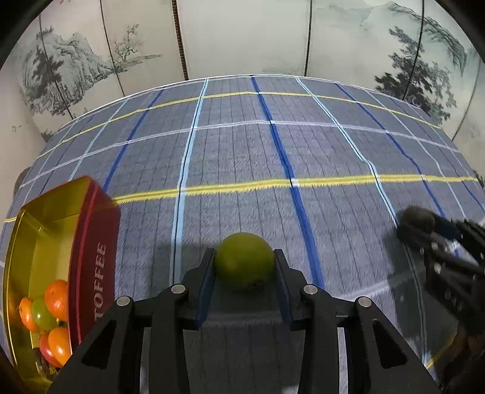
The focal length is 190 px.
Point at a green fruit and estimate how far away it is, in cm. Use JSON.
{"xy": [245, 257], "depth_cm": 9.8}
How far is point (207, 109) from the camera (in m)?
0.259
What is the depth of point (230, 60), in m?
0.569
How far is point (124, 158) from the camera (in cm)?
20.6
